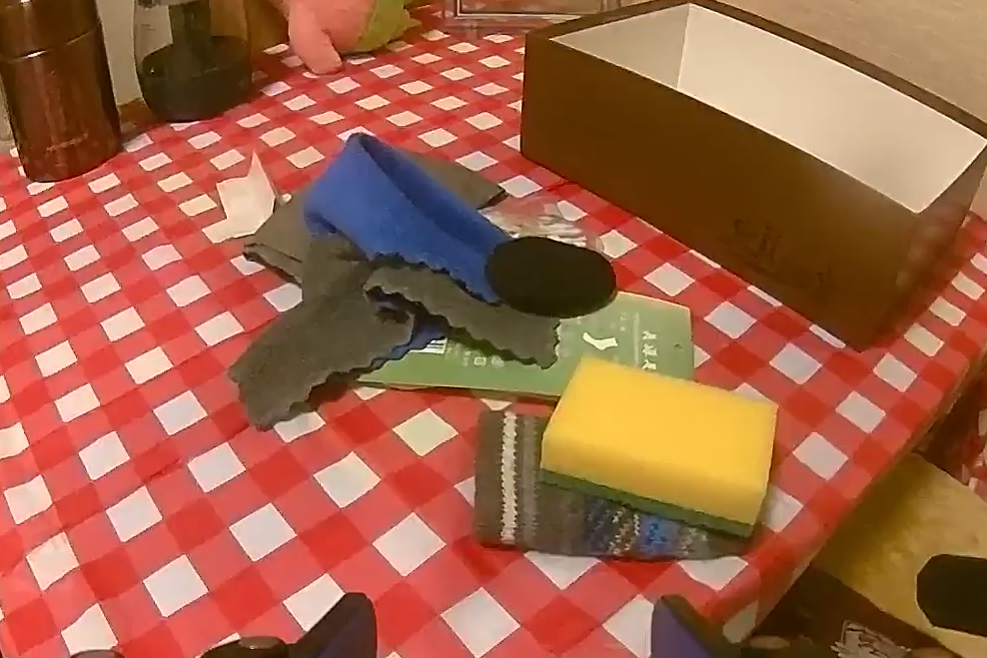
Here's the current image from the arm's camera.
- If the yellow rectangular foam sponge were pushed sideways toward the image's nearest edge, would it go left or right?
= right
- Drag the yellow rectangular foam sponge horizontally toward the nearest side edge of the frame. Which of its sides is at the front, left or right?
= right
